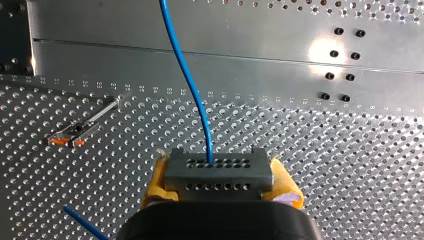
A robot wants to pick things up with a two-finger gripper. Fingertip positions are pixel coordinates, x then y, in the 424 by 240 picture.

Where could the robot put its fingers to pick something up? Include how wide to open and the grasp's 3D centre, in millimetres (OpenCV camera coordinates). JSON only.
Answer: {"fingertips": [[49, 130], [98, 134]], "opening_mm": 50, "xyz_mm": [-146, 4, 316]}

